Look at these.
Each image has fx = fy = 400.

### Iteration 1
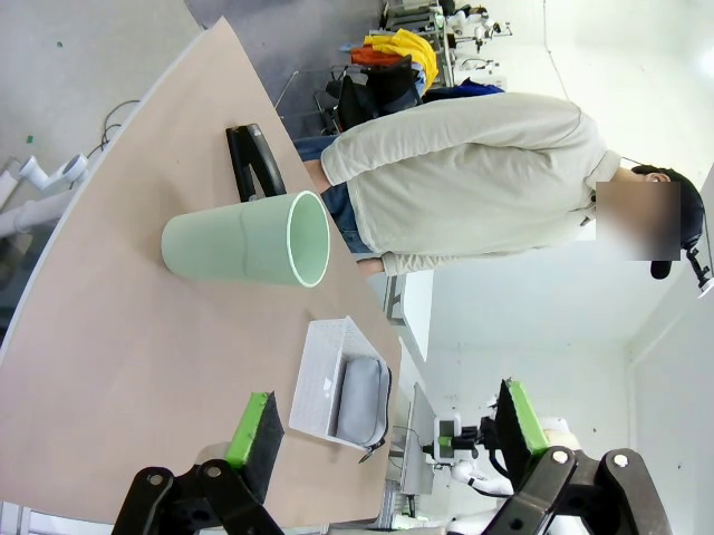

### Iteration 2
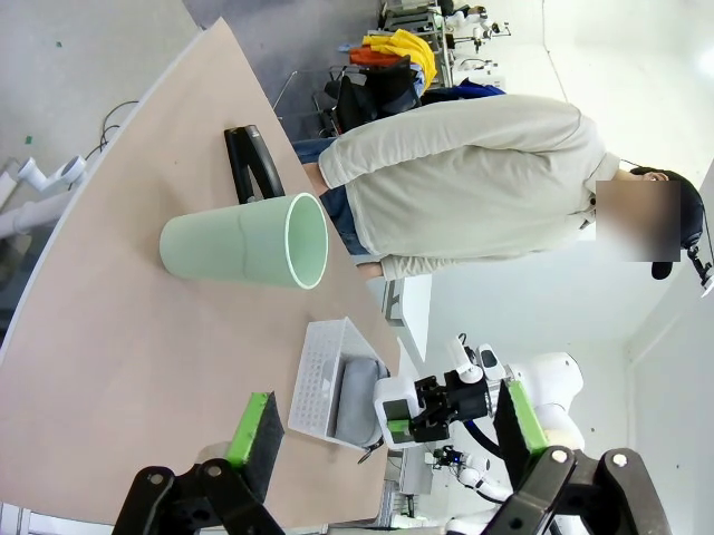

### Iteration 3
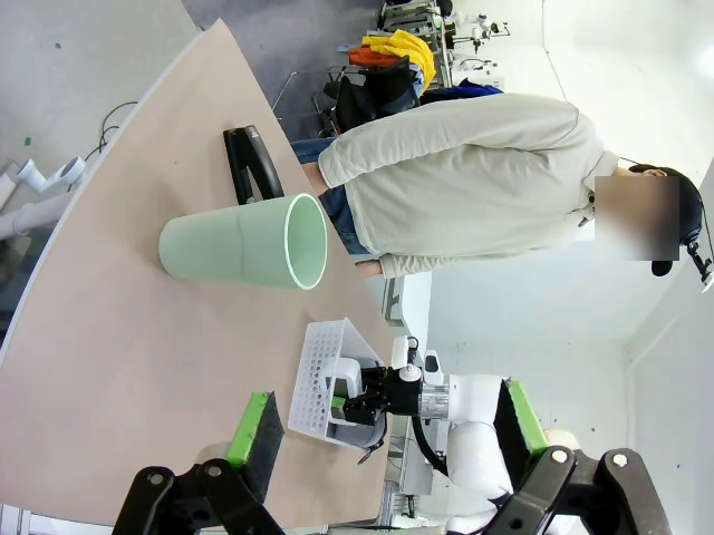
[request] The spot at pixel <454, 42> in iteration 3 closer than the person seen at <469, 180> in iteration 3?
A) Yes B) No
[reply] B
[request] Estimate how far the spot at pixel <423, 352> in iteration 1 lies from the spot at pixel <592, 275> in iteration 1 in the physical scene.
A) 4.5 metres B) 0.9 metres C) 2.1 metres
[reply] C
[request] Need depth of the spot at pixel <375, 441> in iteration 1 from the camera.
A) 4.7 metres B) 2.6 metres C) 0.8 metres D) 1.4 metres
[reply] C
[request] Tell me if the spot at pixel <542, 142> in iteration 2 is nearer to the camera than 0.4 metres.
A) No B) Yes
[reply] A
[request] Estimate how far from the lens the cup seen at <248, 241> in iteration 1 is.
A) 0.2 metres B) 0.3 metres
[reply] B
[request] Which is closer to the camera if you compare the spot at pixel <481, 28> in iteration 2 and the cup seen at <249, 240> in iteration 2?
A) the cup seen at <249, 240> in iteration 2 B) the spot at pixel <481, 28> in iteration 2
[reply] A
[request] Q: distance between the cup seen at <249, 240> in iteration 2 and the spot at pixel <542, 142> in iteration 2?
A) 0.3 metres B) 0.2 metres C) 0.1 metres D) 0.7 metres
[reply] D
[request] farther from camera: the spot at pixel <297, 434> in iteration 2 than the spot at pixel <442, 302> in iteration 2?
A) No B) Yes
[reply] A
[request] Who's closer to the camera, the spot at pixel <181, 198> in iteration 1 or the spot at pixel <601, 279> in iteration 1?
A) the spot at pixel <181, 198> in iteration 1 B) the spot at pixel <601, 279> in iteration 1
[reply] A
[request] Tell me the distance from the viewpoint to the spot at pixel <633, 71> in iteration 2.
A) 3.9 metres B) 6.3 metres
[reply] A
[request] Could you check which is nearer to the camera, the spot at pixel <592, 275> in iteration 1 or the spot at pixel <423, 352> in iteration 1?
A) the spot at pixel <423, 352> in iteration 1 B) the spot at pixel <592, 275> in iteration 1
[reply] A
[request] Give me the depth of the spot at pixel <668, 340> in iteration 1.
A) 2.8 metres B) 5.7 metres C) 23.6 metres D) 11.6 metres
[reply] A
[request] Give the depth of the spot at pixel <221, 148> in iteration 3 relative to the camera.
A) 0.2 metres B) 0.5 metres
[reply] B
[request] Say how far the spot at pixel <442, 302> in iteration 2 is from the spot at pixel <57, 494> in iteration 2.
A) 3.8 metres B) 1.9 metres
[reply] A
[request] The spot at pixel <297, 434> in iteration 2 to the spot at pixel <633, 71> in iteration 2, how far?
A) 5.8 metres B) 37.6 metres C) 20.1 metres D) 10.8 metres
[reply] A
